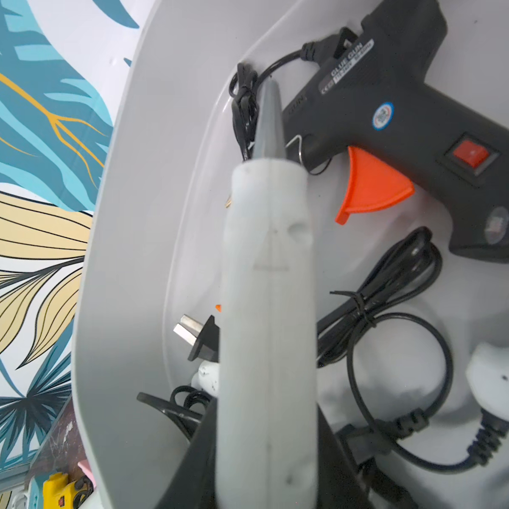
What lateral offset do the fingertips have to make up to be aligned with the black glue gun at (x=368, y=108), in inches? right 2.1 inches
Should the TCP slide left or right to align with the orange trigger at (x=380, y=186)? right
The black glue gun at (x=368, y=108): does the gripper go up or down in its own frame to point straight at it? up
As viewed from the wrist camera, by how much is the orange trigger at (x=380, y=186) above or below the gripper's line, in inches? up 1.9 inches
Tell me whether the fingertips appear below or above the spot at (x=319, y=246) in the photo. below
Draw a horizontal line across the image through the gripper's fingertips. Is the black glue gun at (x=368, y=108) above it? yes
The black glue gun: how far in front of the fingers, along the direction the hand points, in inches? 3.9 inches
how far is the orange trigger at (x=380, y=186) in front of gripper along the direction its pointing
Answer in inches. 3.3 inches
